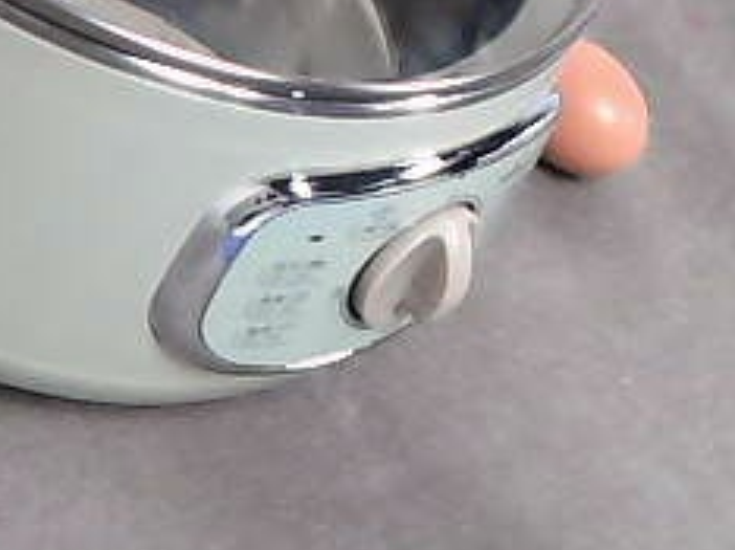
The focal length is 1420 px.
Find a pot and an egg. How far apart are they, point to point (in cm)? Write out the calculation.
Pot: at (108, 39), depth: about 27.9 cm
Egg: at (604, 111), depth: about 52.9 cm
Gap in the image plane: about 14.7 cm
Depth gap = 52.9 - 27.9 = 25.0 cm
Straight-line distance = sqrt(gap in the image plane^2 + depth gap^2) = sqrt(14.7^2 + 25.0^2) = 29.0 cm
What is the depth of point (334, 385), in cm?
44.5
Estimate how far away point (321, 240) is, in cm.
32.8
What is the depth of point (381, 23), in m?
0.451
